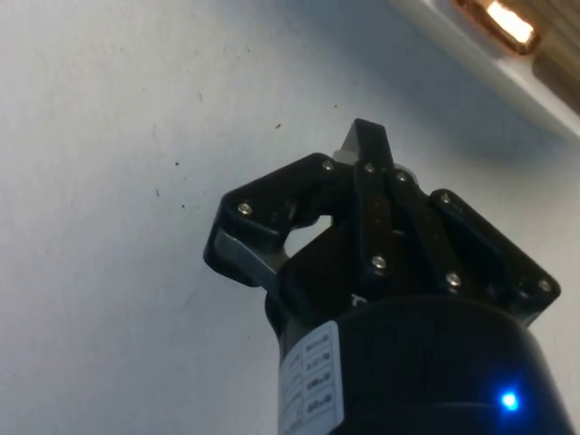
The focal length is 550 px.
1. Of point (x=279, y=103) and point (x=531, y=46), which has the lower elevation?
It's point (x=279, y=103).
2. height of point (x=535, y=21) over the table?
It's 14.7cm up.
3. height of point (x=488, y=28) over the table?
Its height is 13.9cm.
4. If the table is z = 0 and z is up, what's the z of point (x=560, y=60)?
Its height is 14.3cm.
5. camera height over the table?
The camera is at 37.6cm.
